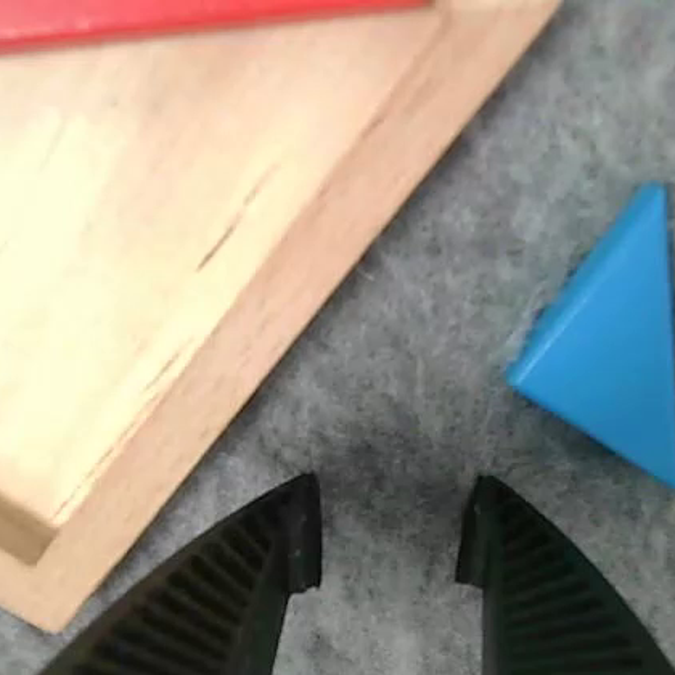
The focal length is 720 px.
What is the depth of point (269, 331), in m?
0.102
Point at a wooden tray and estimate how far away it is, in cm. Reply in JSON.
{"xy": [95, 237], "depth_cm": 10.4}
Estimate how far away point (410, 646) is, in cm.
13.2
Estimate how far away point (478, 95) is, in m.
0.092
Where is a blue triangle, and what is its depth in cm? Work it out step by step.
Location: (595, 362)
Edges: (526, 342), (673, 335)
Apparent size = sqrt((673 - 526)^2 + (342 - 335)^2) = 147 px
Real size: about 2.1 cm
Depth = focal length * real size / apparent size = 720 * 2.1 / 147 = 10.3 cm
